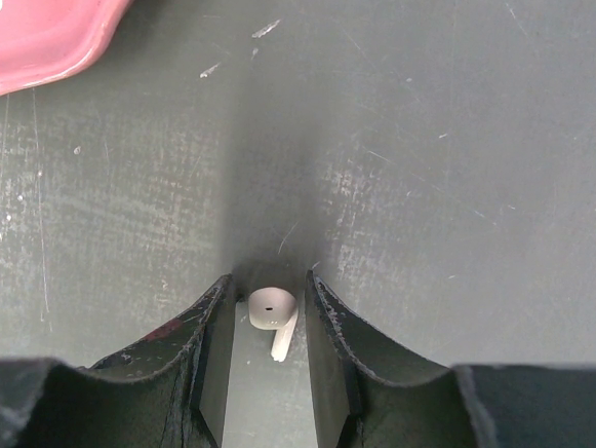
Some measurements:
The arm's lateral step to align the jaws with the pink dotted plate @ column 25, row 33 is 7.2 centimeters left.
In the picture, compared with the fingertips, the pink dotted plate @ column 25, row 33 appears higher.
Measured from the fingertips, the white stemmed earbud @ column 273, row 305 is 0.9 centimeters away.
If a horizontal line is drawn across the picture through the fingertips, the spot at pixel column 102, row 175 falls above it.
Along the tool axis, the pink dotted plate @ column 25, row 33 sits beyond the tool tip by 4.0 centimeters.
